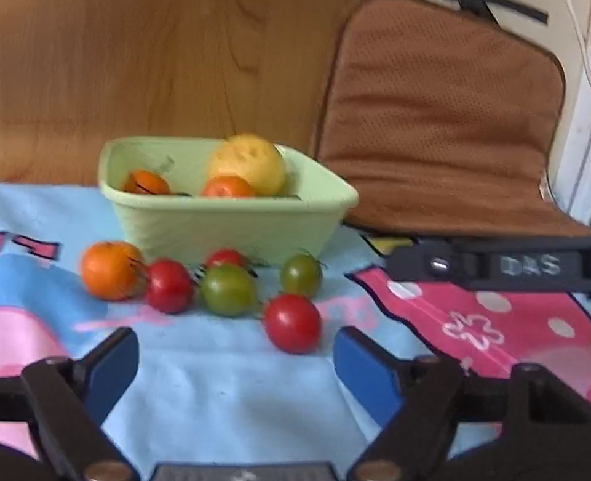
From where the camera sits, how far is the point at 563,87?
0.564 meters

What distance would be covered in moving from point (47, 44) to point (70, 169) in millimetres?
129

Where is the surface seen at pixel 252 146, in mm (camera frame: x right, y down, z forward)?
(-35, -79, 377)

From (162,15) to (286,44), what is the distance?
13.1cm

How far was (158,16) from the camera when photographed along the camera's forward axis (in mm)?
387

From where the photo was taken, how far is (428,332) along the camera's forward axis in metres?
0.267

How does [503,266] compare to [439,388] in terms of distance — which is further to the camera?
[503,266]

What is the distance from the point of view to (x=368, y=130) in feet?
1.628

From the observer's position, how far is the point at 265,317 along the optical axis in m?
0.229

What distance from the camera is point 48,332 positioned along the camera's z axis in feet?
0.670

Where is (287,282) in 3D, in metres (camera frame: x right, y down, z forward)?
(-0.005, 0.025, 0.272)

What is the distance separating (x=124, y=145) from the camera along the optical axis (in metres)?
0.375

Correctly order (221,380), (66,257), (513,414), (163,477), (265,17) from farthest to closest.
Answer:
(265,17), (66,257), (221,380), (513,414), (163,477)

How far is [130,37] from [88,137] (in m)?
0.113

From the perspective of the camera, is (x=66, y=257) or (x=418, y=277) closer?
(x=418, y=277)

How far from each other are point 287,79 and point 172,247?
267 mm

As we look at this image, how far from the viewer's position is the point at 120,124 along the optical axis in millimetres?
434

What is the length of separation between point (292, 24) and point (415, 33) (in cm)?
13.9

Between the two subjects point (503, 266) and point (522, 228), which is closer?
point (503, 266)

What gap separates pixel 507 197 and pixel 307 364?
439mm

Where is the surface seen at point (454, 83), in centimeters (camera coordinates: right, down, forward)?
(19.1, -18.2, 49.6)

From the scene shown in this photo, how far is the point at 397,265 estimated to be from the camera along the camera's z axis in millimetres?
218

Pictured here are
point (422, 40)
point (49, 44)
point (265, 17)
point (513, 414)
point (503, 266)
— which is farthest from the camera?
point (422, 40)
